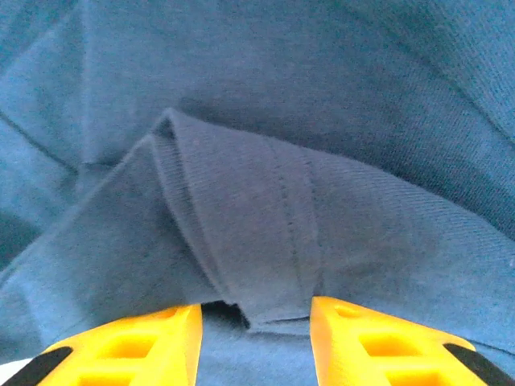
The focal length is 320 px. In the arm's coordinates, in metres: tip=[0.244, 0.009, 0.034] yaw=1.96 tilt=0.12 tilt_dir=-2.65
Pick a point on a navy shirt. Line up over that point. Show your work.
Navy shirt: at (265, 242)
Going straight down, the gripper lands at: (255, 313)
Error right in the image ≈ 0.003 m
Error up in the image ≈ 0.025 m
Image right, in the arm's axes = (cos(yaw), sin(yaw)) = (cos(1.96), sin(1.96)) = (-0.379, 0.925)
Image up, in the arm's axes = (-sin(yaw), cos(yaw)) = (-0.925, -0.379)
Move = error right × image right + error up × image up = 0.003 × (-0.379, 0.925) + 0.025 × (-0.925, -0.379) = (-0.024, -0.007) m
Goal = tip + move = (0.244, 0.009) + (-0.024, -0.007) = (0.220, 0.002) m
Distance to move = √((-0.024)² + (-0.007)²) = 0.025 m
Lined up already (within 0.02 m)? 0.025 ≥ 0.02, so no
